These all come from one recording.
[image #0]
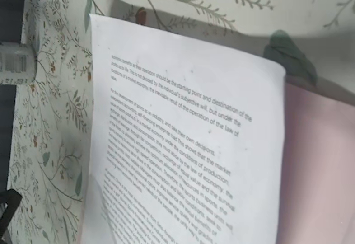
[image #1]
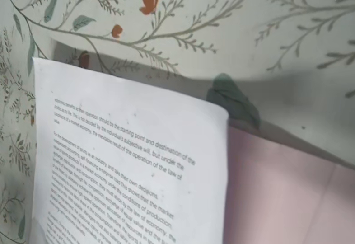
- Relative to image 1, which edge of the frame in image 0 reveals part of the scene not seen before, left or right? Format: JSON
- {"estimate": "left"}
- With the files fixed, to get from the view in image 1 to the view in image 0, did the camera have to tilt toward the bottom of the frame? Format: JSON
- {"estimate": "yes"}
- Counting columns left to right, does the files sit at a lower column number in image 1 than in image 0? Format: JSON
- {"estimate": "yes"}
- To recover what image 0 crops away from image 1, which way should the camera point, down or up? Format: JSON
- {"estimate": "up"}
